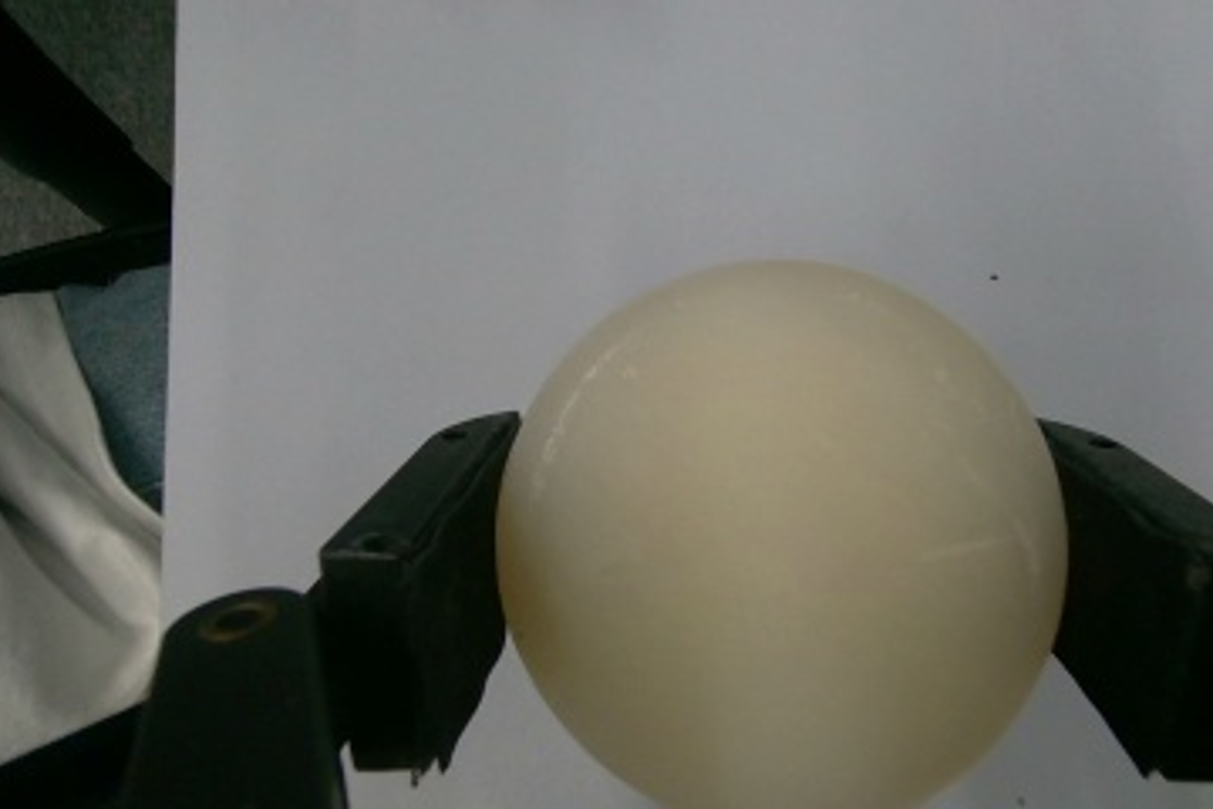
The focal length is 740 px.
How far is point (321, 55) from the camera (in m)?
0.166
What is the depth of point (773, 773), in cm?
6.9
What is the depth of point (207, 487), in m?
0.148
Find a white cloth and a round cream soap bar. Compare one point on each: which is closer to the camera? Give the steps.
White cloth: at (72, 628), depth ≈ 22.9 cm
Round cream soap bar: at (780, 527), depth ≈ 6.8 cm
Comparison: 6.8 < 22.9
Answer: round cream soap bar
